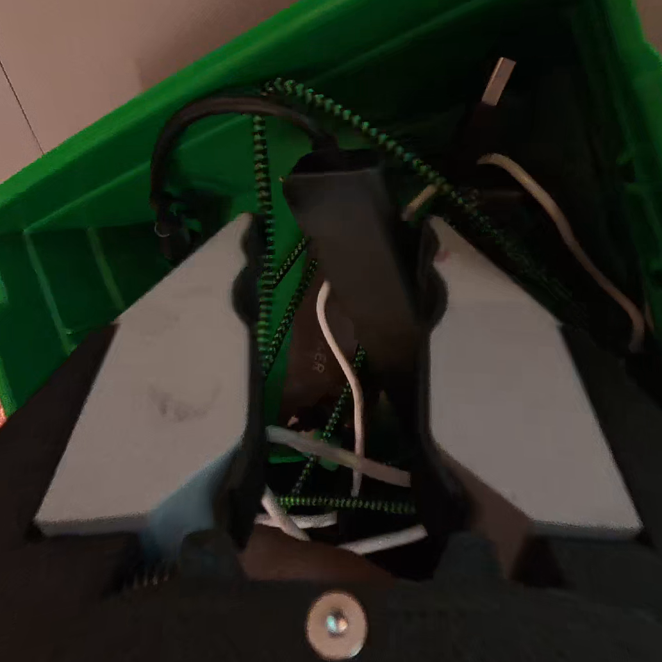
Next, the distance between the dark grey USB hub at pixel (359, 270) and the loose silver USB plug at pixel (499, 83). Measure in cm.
6 cm
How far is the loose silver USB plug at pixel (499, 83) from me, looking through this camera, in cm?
13 cm
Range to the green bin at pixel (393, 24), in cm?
10 cm
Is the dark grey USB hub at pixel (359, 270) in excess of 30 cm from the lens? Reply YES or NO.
NO
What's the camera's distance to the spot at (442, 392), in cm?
8 cm
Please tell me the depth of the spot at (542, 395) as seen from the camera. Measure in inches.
3 in
